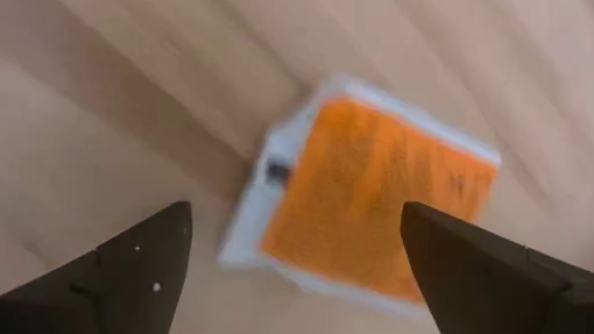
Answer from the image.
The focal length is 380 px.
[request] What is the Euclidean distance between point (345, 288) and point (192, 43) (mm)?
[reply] 94
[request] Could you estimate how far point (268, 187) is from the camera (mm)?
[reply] 111
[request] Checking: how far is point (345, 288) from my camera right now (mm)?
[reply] 134
